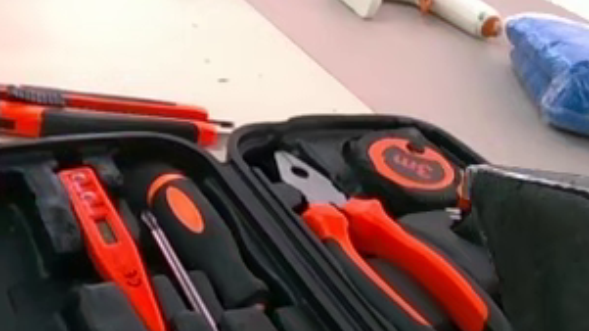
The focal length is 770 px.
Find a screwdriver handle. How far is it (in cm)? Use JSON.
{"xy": [196, 228], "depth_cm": 31.7}
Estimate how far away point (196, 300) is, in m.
0.286
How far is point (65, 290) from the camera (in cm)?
29.8
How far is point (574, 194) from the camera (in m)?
0.078
